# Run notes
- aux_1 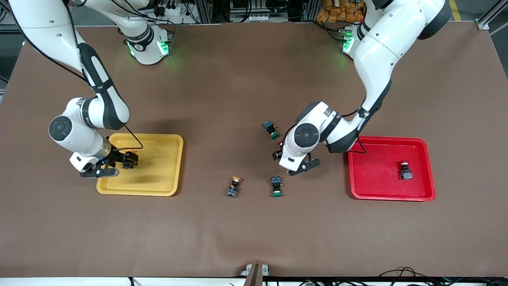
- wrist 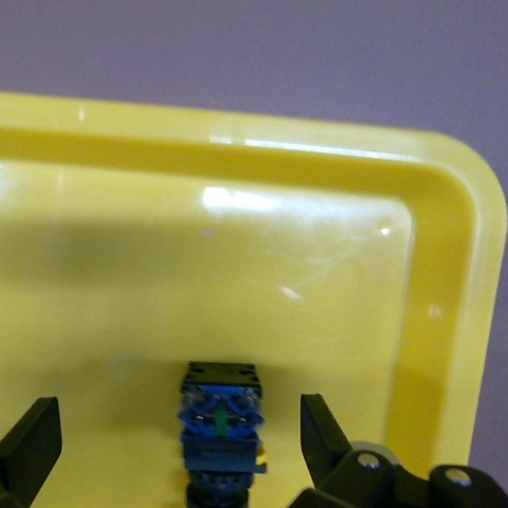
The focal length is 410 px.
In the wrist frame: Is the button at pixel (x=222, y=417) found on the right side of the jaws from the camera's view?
yep
